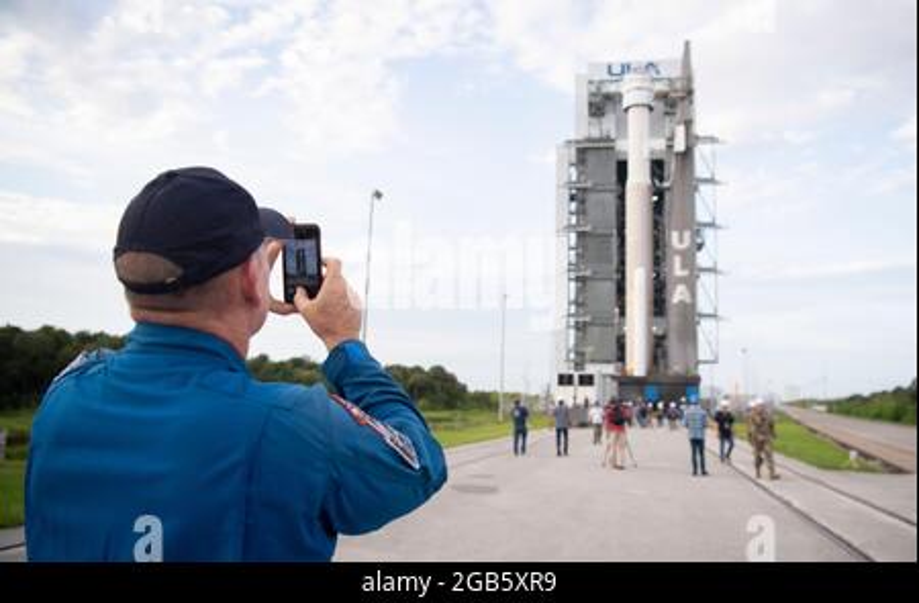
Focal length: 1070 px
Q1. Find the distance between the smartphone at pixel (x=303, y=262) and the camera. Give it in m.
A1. 1.917

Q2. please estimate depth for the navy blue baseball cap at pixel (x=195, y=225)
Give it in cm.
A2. 173.3

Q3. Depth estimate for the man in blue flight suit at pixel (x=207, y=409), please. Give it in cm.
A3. 167.3

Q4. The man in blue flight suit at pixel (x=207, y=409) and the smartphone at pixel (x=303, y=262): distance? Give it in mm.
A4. 359

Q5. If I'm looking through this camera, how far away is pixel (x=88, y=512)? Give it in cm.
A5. 168.4

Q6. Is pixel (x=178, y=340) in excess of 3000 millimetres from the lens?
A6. no

